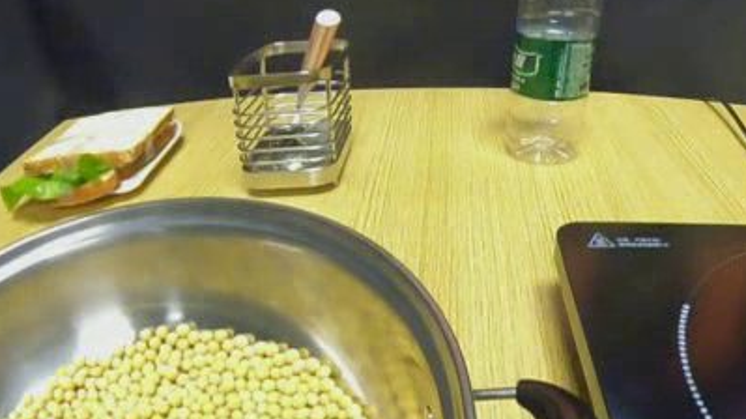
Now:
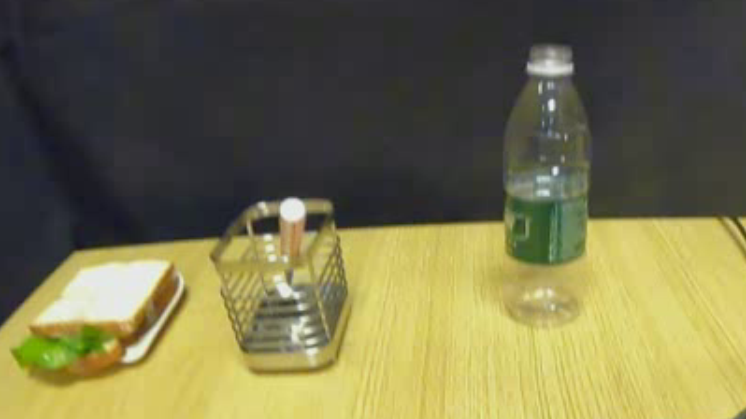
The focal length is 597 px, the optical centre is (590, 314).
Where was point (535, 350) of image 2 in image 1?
[534, 182]
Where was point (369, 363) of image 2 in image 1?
[370, 187]
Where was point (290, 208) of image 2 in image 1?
[323, 20]
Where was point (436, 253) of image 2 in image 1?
[434, 106]
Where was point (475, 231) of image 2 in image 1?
[472, 92]
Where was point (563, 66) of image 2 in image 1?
out of view
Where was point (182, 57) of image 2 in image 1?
out of view
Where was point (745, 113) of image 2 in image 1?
[735, 11]
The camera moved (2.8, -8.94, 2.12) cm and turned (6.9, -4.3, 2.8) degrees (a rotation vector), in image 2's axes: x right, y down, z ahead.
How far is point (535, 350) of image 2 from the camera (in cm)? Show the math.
Same point in image 1: (534, 182)
Lens distortion: too large to triangulate
Depth by eye ≈ 44.5 cm
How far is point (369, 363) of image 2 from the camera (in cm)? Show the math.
Same point in image 1: (370, 187)
Lens distortion: too large to triangulate
Depth by eye ≈ 41.9 cm
